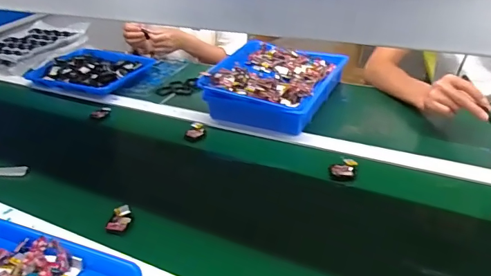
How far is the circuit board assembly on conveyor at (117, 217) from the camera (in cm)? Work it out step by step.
Edge pixels: (126, 204), (111, 233)
Physical size: about 5.6 cm
Size in pixels = sqrt((126 - 111)^2 + (233 - 204)^2) = 33 px
Focal length: about 420 px
Distance = focal length * physical size / size in pixels = 420 * 5.6 / 33 = 71.3 cm
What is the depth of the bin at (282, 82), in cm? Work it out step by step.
Edge pixels: (201, 77), (327, 99)
Physical size: about 31.9 cm
Size in pixels = sqrt((327 - 201)^2 + (99 - 77)^2) = 128 px
Distance = focal length * physical size / size in pixels = 420 * 31.9 / 128 = 104.7 cm
